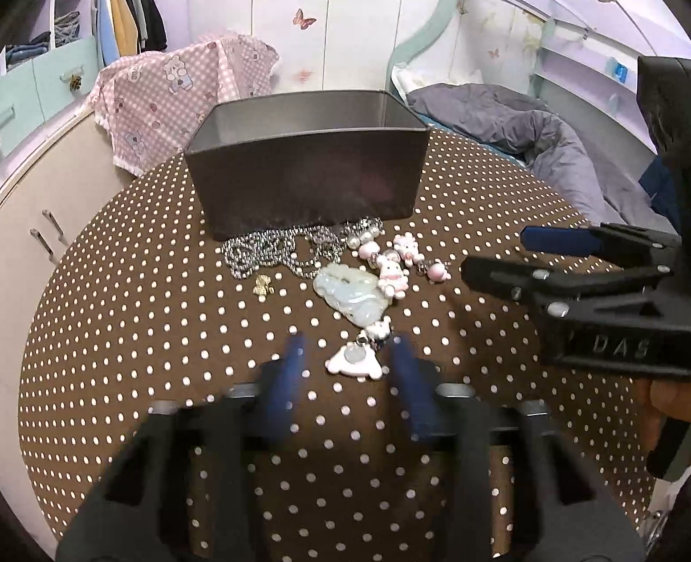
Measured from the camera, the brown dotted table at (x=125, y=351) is 11.6cm away.
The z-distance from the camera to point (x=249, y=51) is 77.2cm.
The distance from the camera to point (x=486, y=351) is 12.9cm.
